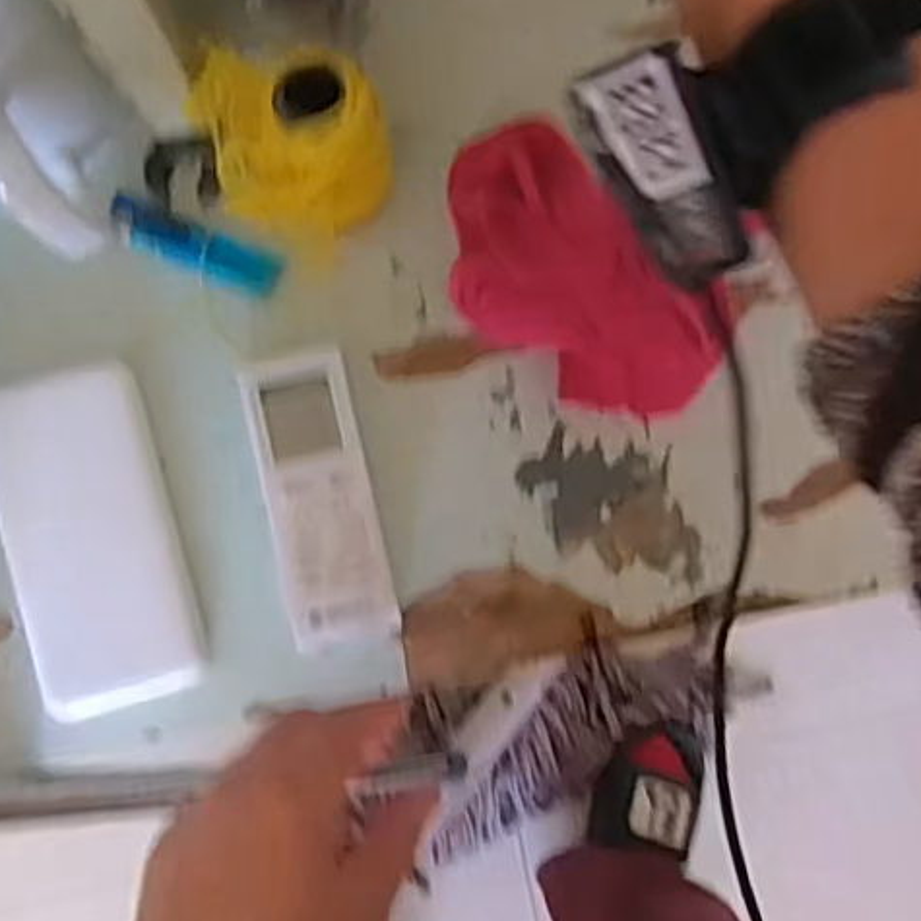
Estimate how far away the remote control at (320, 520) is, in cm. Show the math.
Edge pixels: (288, 356), (349, 647)
Physical size across the line of sight ≈ 12.7 cm
Apparent size = √((349 - 288)² + (647 - 356)²) = 297 px
Focal length ≈ 1100 px
Depth = focal length · physical size / apparent size = 1100 · 12.7 / 297 = 47.0 cm
